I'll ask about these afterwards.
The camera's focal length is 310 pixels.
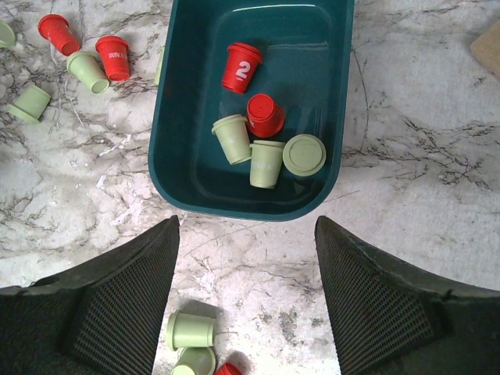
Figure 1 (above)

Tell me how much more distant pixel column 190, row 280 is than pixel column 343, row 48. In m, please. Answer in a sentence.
Relative to the camera, pixel column 190, row 280 is deeper than pixel column 343, row 48 by 0.070 meters.
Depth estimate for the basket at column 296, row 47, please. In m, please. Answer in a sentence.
The basket at column 296, row 47 is at a depth of 0.317 meters.
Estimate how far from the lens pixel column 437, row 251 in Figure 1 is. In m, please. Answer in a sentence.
The z-distance from the camera to pixel column 437, row 251 in Figure 1 is 0.266 meters.
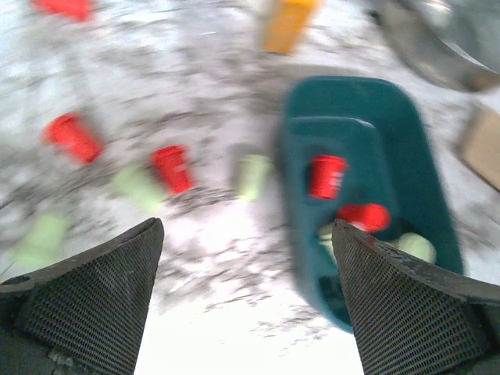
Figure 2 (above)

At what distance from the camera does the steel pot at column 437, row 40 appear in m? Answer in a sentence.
The estimated depth of the steel pot at column 437, row 40 from the camera is 0.358 meters.
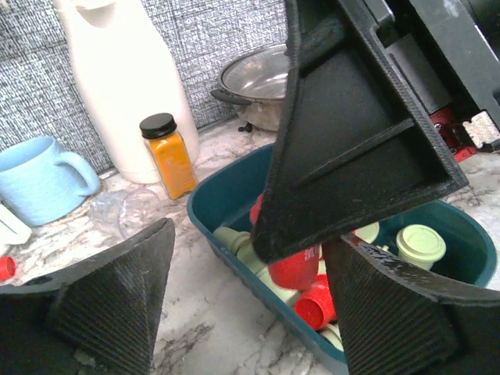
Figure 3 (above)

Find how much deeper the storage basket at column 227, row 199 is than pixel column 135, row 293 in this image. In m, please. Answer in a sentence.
Subtracting the depth of pixel column 135, row 293 from that of the storage basket at column 227, row 199 gives 0.250 meters.
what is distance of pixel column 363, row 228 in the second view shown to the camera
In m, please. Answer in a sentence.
The camera depth at pixel column 363, row 228 in the second view shown is 0.309 meters.
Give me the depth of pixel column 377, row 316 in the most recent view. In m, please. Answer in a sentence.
The estimated depth of pixel column 377, row 316 in the most recent view from the camera is 0.080 meters.
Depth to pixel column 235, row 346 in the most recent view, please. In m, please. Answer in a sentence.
The depth of pixel column 235, row 346 in the most recent view is 0.254 meters.
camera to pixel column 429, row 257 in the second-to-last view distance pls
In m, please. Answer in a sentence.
Measured from the camera, pixel column 429, row 257 in the second-to-last view is 0.309 meters away.
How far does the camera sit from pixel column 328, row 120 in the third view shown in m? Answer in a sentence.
The depth of pixel column 328, row 120 in the third view shown is 0.114 meters.
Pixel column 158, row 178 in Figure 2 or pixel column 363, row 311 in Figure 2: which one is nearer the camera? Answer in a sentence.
Of the two, pixel column 158, row 178 in Figure 2 and pixel column 363, row 311 in Figure 2, the one nearest the camera is pixel column 363, row 311 in Figure 2.
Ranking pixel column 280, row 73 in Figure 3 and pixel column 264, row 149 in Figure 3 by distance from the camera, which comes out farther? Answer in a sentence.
Between pixel column 280, row 73 in Figure 3 and pixel column 264, row 149 in Figure 3, the greater distance from the camera belongs to pixel column 280, row 73 in Figure 3.
